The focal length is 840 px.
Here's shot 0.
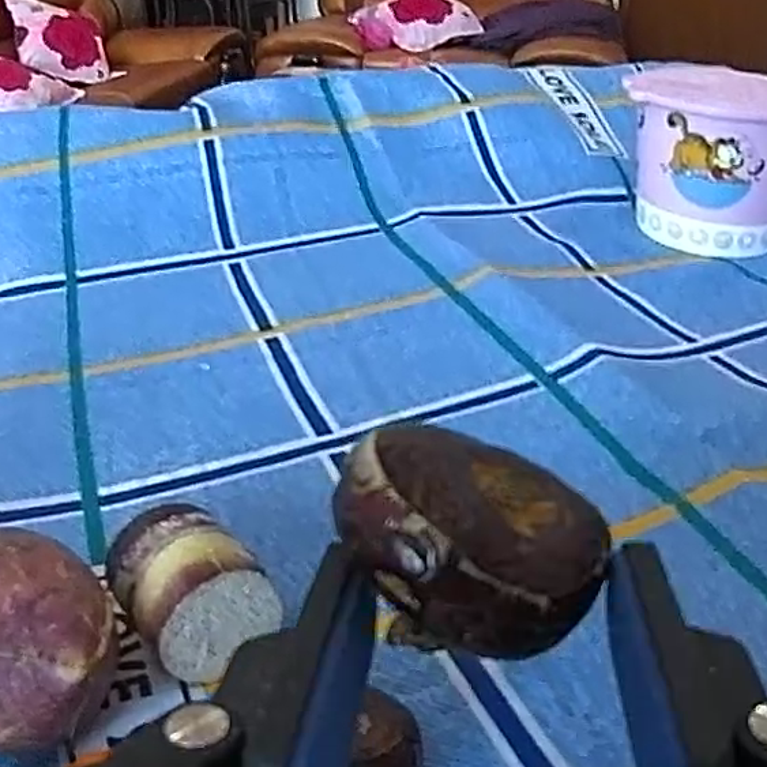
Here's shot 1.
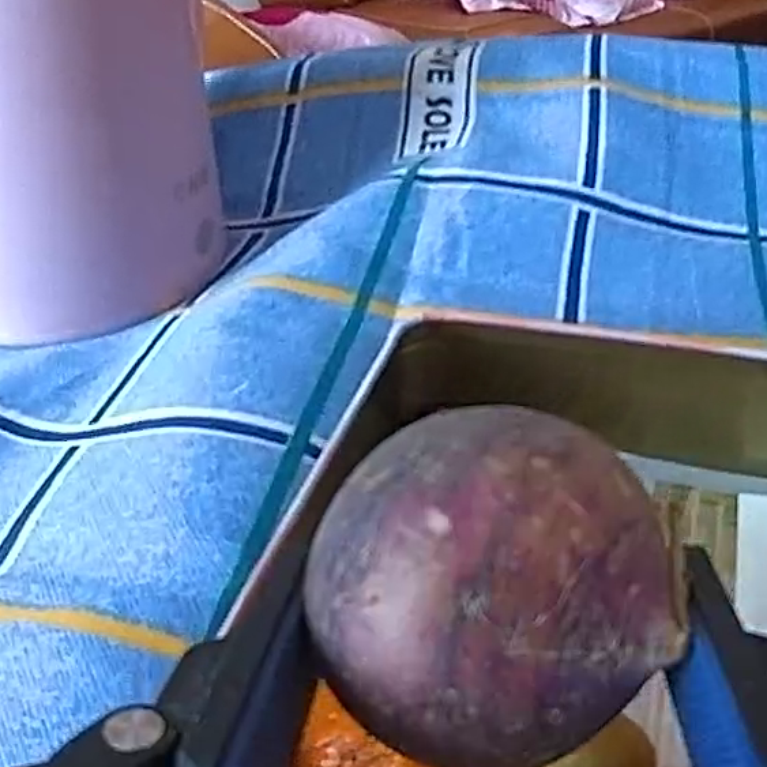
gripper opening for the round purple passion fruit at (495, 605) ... 4.6 cm
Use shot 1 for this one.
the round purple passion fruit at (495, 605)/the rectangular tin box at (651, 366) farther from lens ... The rectangular tin box
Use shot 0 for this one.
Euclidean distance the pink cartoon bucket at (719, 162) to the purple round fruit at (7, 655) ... 36.6 cm
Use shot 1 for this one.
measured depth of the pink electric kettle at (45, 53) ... 24.6 cm
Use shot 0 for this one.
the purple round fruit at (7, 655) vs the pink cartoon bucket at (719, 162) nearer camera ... The purple round fruit
